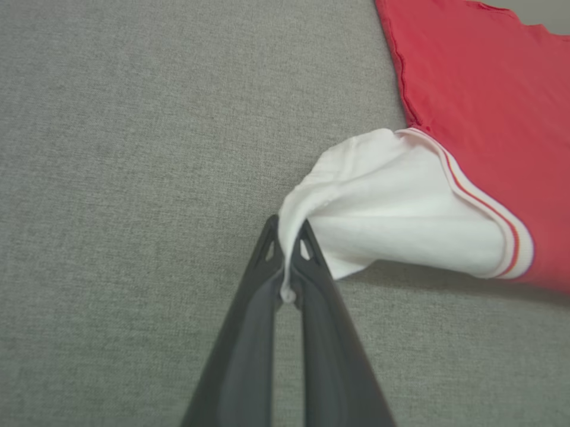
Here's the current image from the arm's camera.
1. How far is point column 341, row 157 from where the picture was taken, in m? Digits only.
0.16
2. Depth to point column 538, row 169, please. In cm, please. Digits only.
22
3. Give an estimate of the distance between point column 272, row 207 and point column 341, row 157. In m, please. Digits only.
0.05
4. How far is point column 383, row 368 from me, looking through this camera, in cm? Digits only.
15
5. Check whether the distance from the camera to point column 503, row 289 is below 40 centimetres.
Yep.
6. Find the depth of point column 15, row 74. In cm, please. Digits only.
16
